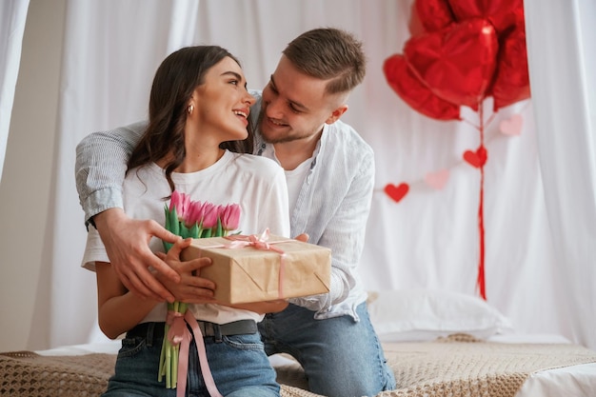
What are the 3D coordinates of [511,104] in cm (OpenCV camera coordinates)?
(91, -40, 312)

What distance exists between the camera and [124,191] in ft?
5.41

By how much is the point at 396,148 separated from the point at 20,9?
202 centimetres

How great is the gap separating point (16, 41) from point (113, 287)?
2.31 feet

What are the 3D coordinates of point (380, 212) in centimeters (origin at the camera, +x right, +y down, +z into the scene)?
(39, 7, 344)

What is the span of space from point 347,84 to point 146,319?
0.95m

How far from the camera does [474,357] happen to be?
2.29 m

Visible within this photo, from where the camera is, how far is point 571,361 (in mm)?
2152

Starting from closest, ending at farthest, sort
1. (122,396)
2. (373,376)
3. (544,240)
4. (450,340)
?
(122,396) < (373,376) < (450,340) < (544,240)

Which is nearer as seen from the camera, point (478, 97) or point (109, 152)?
point (109, 152)

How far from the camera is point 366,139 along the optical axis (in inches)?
134

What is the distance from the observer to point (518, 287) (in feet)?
10.9

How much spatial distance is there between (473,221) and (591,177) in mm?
1364

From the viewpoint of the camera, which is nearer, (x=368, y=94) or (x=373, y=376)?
(x=373, y=376)

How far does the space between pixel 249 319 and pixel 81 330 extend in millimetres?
1104

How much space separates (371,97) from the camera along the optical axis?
11.3 feet

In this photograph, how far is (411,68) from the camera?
3.06m

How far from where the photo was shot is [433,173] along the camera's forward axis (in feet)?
11.3

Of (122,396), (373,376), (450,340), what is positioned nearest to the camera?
(122,396)

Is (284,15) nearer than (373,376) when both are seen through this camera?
No

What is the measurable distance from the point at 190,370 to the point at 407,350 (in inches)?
48.4

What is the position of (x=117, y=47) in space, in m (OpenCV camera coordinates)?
(-0.59, -0.50, 2.41)

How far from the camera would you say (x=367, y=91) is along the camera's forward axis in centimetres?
344
